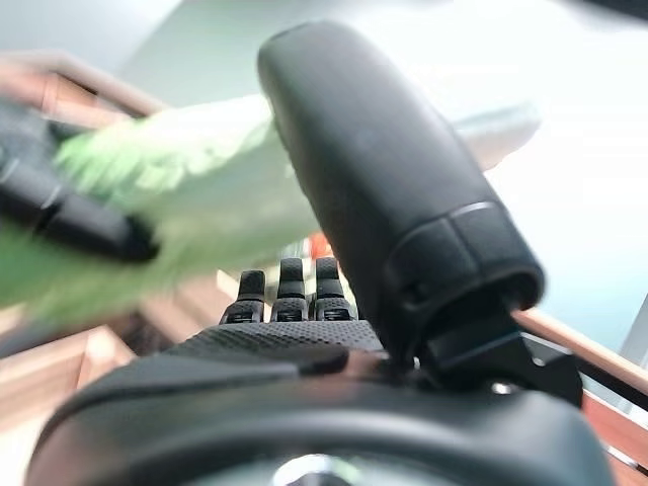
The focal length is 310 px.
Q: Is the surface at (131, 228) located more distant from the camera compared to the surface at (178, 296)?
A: No.
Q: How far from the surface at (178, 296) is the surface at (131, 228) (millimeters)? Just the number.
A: 334
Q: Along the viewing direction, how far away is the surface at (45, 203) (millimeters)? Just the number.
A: 114
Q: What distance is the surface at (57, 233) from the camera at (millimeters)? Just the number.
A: 121
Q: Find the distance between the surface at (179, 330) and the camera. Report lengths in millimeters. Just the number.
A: 434
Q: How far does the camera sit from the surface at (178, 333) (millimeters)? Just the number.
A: 436
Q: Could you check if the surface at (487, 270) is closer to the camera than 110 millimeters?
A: Yes.
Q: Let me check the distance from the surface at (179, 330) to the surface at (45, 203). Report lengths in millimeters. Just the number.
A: 366
